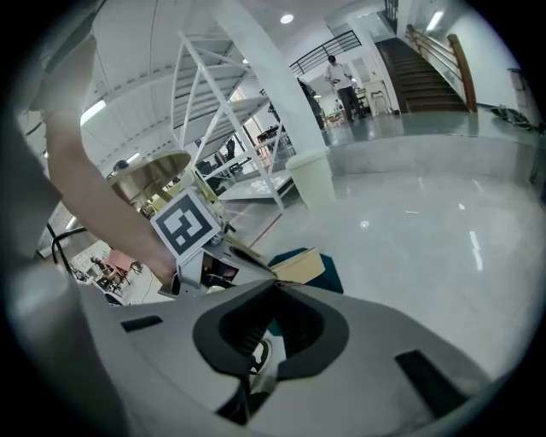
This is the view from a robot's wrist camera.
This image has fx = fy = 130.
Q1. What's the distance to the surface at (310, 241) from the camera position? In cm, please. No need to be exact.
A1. approx. 76 cm

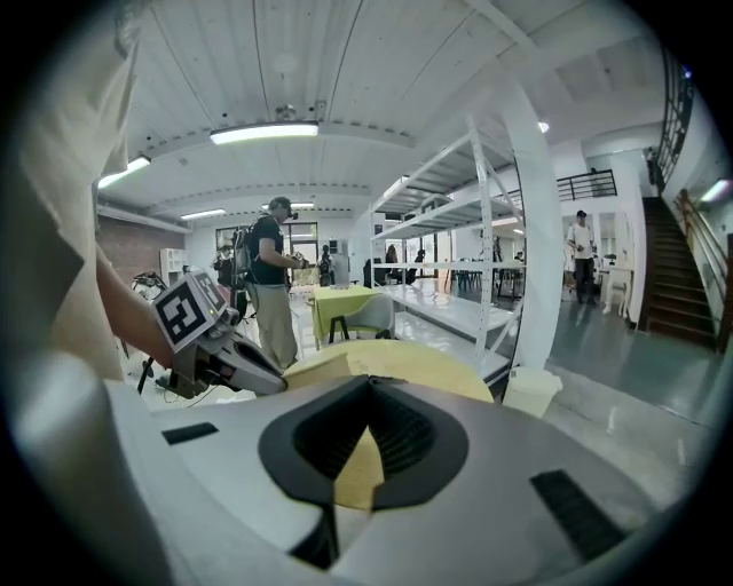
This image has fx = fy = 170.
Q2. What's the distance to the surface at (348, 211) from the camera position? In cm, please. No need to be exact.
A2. approx. 507 cm

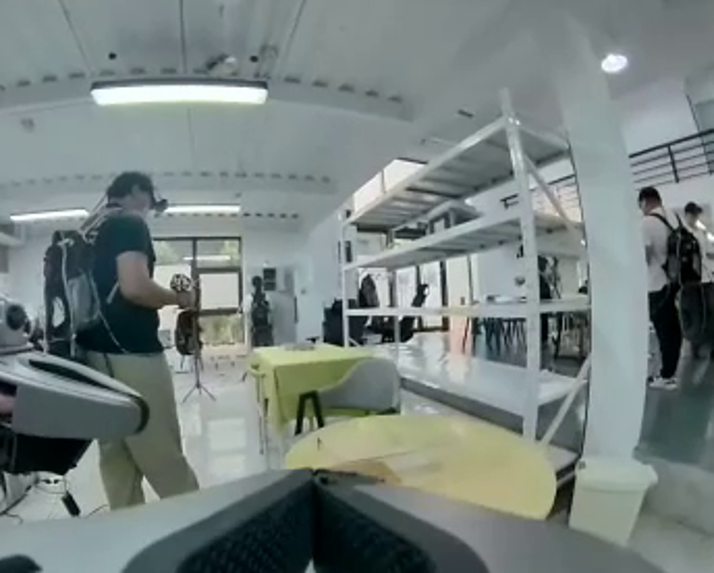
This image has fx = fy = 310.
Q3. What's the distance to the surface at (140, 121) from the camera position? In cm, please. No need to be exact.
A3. approx. 234 cm

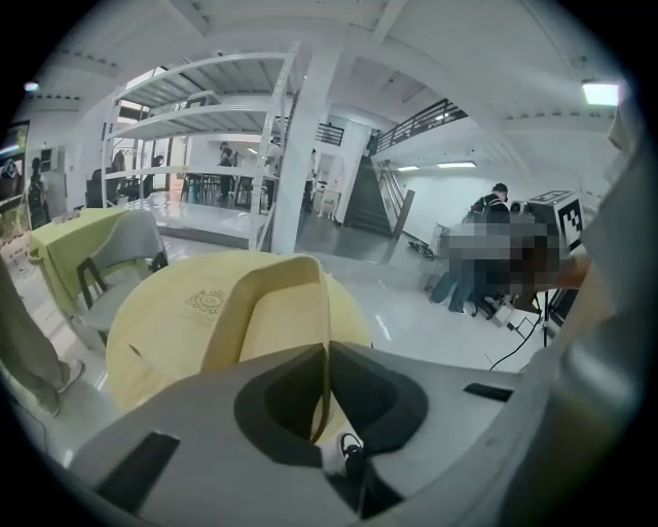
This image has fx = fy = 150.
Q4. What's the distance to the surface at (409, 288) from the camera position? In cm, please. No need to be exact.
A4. approx. 216 cm

